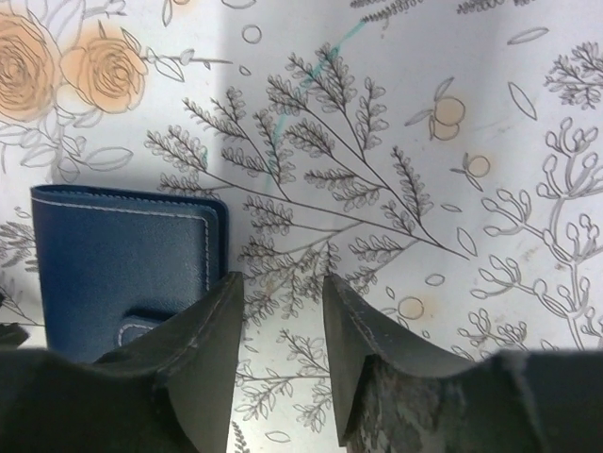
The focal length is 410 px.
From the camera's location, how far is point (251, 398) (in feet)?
0.562

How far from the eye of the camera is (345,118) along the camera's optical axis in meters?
0.138

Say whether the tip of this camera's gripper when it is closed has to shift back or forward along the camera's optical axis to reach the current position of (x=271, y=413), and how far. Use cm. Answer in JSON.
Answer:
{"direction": "forward", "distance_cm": 2.3}

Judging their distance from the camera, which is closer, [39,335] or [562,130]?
[562,130]

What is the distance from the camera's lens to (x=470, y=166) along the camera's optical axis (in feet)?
0.446

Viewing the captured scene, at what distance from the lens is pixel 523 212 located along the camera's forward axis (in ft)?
0.450

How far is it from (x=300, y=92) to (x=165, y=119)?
0.165 feet

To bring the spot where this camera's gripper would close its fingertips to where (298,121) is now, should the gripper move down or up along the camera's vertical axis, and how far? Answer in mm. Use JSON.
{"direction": "up", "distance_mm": 56}

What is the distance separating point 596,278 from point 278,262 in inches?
4.28

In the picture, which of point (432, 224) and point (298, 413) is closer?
point (432, 224)

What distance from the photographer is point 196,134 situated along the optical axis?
146 mm

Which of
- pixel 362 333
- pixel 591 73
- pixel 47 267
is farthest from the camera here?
pixel 47 267

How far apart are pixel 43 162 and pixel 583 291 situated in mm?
205

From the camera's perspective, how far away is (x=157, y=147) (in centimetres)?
15.0

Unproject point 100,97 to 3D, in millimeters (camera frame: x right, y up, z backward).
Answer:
(-75, 48, -148)

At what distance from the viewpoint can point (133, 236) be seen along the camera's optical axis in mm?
139

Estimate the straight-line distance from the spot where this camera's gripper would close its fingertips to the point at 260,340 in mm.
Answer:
31

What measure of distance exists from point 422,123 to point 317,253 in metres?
0.057

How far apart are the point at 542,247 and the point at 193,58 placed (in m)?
0.135

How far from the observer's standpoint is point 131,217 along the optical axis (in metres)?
0.137

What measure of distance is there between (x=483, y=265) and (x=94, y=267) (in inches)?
5.45

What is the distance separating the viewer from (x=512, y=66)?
12.7 centimetres

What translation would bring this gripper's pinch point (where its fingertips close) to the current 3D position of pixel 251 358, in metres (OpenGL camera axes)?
(-0.014, -0.034, -0.017)

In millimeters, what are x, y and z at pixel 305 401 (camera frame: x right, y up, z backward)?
(2, -72, -168)

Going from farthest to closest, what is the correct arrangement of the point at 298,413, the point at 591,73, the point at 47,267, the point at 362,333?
the point at 298,413 → the point at 47,267 → the point at 591,73 → the point at 362,333

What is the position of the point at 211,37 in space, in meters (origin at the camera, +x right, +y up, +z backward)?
(-0.031, 0.064, -0.137)

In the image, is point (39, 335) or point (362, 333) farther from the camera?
point (39, 335)
